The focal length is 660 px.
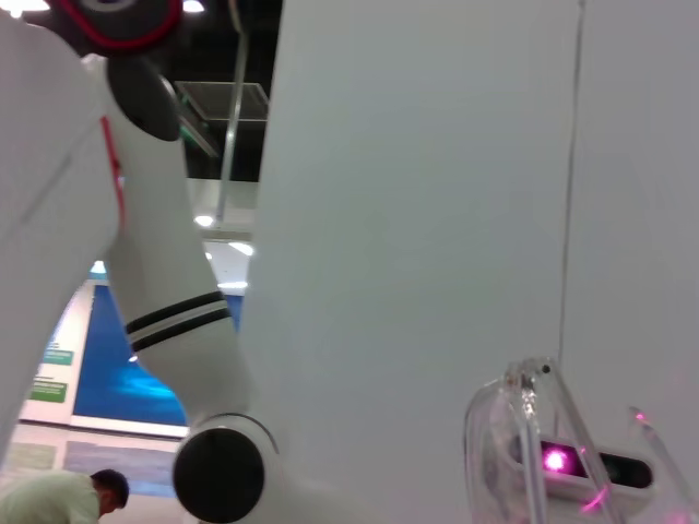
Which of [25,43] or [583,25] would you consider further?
[583,25]

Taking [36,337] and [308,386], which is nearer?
[36,337]

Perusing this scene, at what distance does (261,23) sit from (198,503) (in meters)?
3.437

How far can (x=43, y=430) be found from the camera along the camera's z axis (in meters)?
4.899

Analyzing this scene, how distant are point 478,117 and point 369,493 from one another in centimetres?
45.4

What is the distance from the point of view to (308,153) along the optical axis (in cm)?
82.4

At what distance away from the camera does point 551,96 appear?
2.553 ft

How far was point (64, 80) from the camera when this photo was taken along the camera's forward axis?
319 mm

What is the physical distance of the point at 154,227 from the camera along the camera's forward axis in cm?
43.6

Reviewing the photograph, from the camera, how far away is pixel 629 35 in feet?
2.537

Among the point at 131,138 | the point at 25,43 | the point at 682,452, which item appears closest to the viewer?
the point at 25,43

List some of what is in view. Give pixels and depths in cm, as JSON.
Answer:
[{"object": "blue display wall", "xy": [119, 382], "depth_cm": 499.6}]

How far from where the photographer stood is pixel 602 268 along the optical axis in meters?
0.735

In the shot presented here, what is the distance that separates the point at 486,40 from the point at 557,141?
0.154 meters

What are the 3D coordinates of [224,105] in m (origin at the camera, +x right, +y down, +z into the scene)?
(-0.787, -0.944, 3.954)

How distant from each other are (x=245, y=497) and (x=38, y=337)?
154 millimetres

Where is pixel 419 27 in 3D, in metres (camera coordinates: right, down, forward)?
(0.079, -0.294, 0.828)

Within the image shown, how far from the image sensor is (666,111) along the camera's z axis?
749mm
